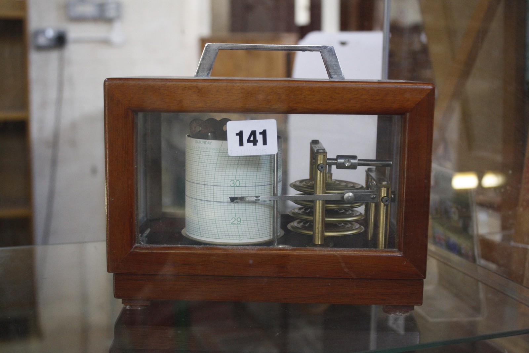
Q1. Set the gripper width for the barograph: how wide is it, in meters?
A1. 0.272 m.

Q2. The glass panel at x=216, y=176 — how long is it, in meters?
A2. 0.222 m.

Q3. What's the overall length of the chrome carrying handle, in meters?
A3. 0.117 m.

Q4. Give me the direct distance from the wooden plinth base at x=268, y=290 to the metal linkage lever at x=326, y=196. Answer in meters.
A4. 0.094 m.

